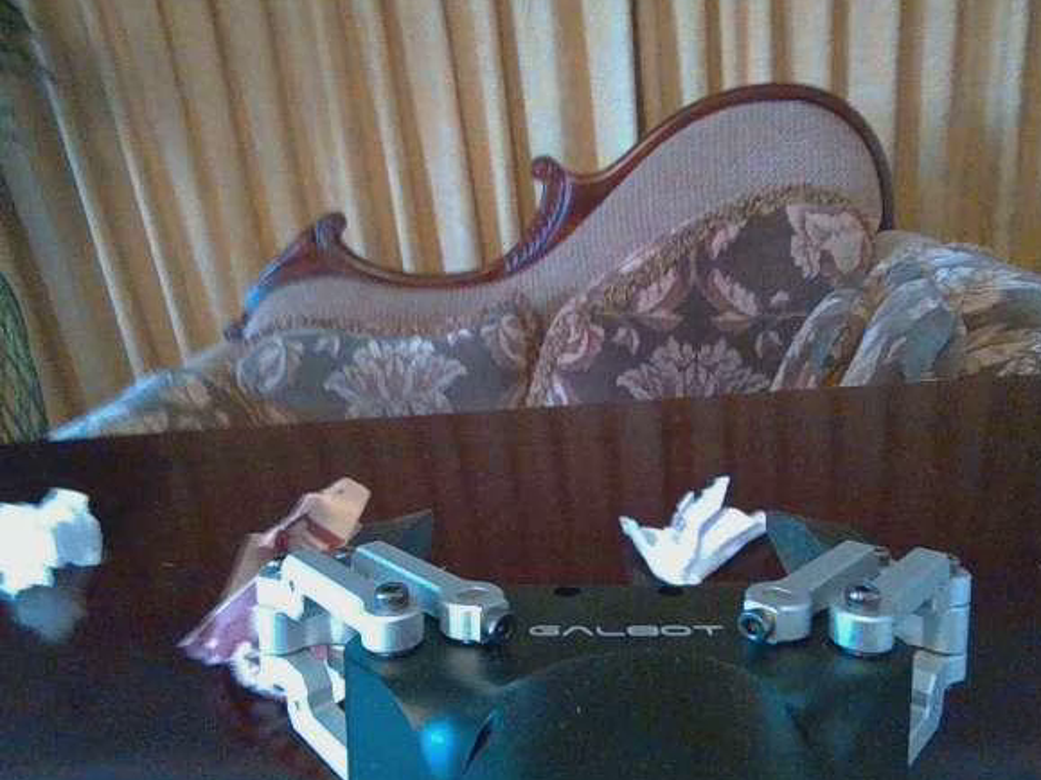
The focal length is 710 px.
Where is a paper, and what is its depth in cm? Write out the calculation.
Location: (705, 532)
Edge pixels: (644, 557), (745, 514)
Size in pixels = sqrt((745 - 644)^2 + (557 - 514)^2) = 110 px
Actual size ≈ 5.9 cm
Depth = focal length * actual size / size in pixels = 710 * 5.9 / 110 = 38.1 cm
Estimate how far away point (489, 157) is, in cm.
222.6
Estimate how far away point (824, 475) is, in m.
0.463
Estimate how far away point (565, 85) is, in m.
2.137
